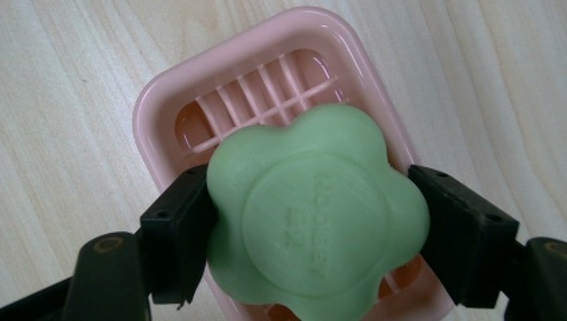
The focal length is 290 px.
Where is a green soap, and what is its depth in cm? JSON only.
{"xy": [324, 224], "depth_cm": 6.5}
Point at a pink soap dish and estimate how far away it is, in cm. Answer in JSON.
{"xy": [292, 66], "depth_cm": 11.6}
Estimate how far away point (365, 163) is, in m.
0.067
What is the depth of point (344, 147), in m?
0.066
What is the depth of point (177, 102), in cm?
10.0
